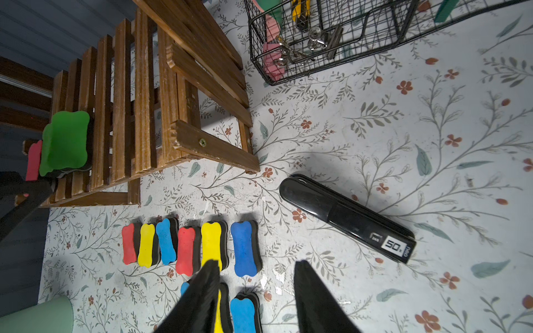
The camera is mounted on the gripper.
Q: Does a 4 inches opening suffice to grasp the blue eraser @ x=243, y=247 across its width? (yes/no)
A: Yes.
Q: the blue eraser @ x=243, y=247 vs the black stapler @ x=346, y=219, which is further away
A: The blue eraser.
